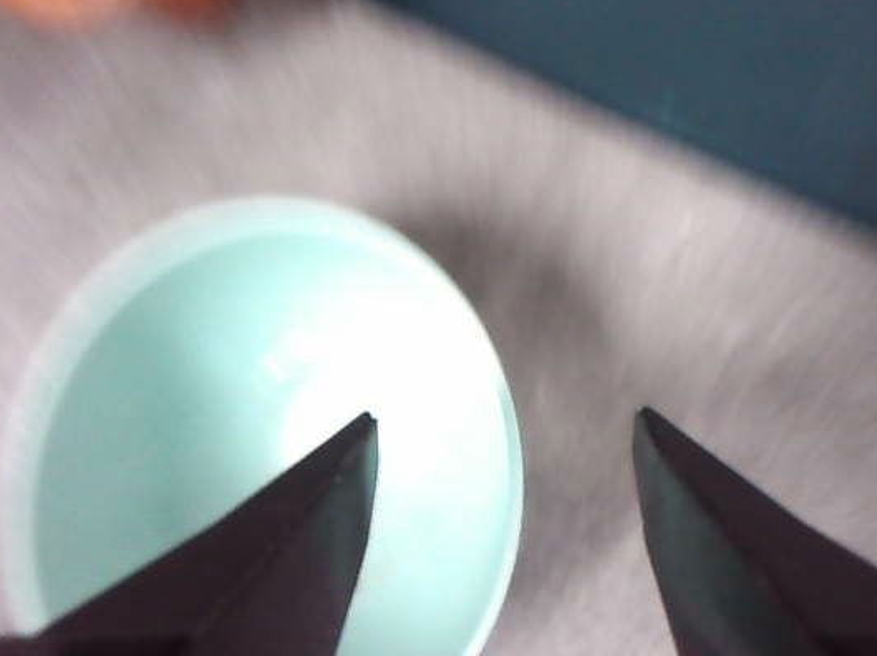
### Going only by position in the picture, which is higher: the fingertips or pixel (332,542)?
The fingertips are higher in the picture.

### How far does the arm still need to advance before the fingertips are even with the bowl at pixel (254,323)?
Estimated 8.4 centimetres.

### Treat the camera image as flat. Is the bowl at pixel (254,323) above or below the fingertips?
In the camera image, the bowl at pixel (254,323) is above the fingertips.

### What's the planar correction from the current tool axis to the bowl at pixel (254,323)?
It's 7.0 centimetres to the left and 2.1 centimetres down.

